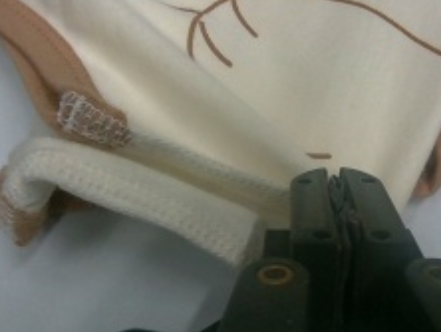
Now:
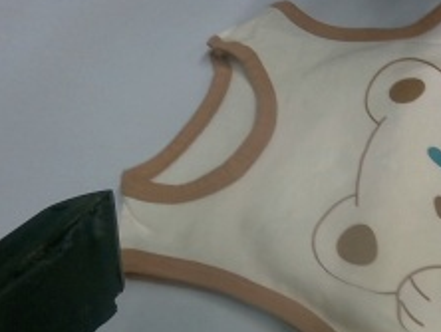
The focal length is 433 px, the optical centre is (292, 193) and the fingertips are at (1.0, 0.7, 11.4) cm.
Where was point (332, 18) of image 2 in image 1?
out of view
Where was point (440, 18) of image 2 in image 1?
out of view
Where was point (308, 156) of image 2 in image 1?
out of view
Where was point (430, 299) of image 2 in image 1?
[256, 34]
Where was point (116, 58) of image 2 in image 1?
out of view
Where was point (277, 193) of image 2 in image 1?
out of view
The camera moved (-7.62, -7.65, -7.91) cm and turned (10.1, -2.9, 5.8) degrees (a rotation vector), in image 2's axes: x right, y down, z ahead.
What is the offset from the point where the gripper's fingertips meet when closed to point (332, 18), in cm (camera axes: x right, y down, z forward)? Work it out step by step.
Same point in image 1: out of view, so can't triangulate
Depth by eye ≈ 31.4 cm
Right of the camera = (x - centre x) * depth / focal length = (332 - 292) * 31.4 / 433 = 2.9 cm
Down from the camera = (y - centre y) * depth / focal length = (18 - 193) * 31.4 / 433 = -12.7 cm
From the fingertips = (right, down, depth) - fingertips = (2.9, -12.7, 31.4) - (1.0, 0.7, 11.4) = (1.9, -13.4, 20.0) cm
Is that point where the fingertips would close? no
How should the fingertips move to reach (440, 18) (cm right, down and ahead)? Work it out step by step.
Same point in image 1: out of view, so can't triangulate
Depth by eye ≈ 29.9 cm
Right of the camera = (x - centre x) * depth / focal length = (440 - 292) * 29.9 / 433 = 10.2 cm
Down from the camera = (y - centre y) * depth / focal length = (18 - 193) * 29.9 / 433 = -12.1 cm
From the fingertips = (right, down, depth) - fingertips = (10.2, -12.1, 29.9) - (1.0, 0.7, 11.4) = (9.2, -12.8, 18.5) cm
Is that point where the fingertips would close? no
